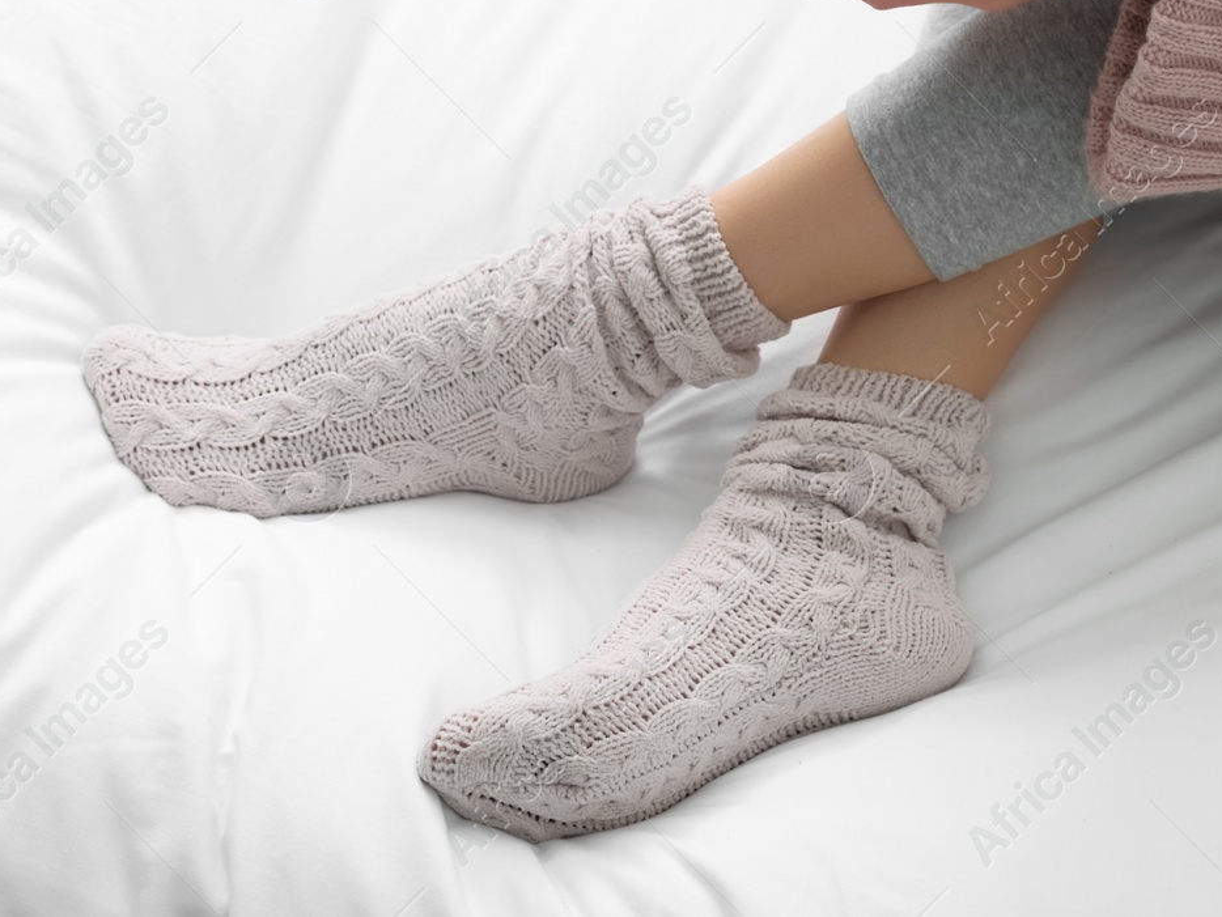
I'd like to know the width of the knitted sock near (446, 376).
0.084 m
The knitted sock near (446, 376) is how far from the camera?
0.887 m
